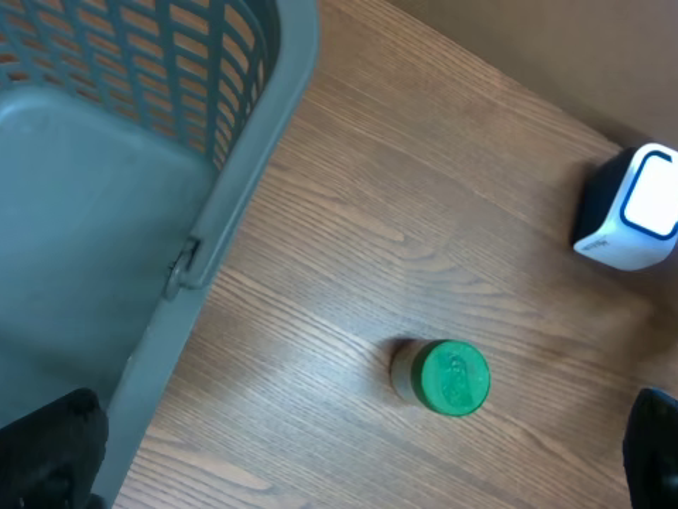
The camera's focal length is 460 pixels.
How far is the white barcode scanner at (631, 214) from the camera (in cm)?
51.3
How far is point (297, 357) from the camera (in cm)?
45.8
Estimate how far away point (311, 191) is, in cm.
49.2
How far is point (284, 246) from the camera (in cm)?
47.5
